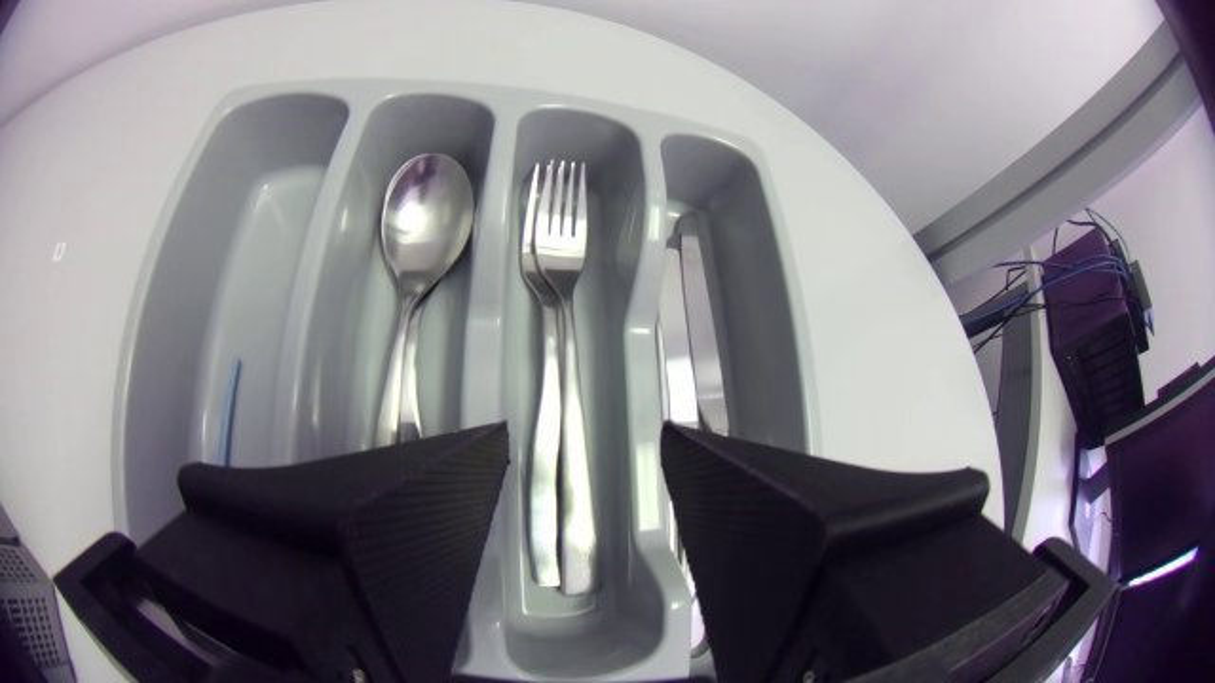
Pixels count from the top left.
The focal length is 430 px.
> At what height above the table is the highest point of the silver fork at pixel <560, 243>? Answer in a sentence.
It reaches 0.026 m.
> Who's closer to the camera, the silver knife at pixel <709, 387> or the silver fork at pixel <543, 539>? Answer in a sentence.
The silver fork sits closer.
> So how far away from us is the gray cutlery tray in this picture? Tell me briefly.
0.169 m or so.
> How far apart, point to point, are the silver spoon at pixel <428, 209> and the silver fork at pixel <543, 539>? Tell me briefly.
Just about 0.150 m.
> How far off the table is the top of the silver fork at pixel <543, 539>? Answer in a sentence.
Its top is 0.022 m up.
